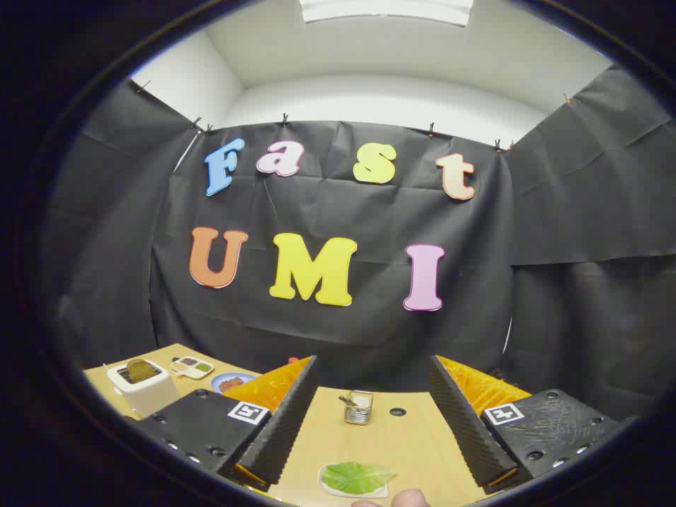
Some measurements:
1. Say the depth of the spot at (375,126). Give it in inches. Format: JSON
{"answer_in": 39.8}
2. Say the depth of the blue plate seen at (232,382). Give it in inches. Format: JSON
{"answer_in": 25.1}
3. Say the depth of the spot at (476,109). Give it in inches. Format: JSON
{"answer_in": 38.0}
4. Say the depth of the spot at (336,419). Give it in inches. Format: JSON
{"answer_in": 20.6}
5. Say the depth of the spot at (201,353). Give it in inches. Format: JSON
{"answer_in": 36.1}
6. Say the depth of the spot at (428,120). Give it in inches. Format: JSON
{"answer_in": 39.3}
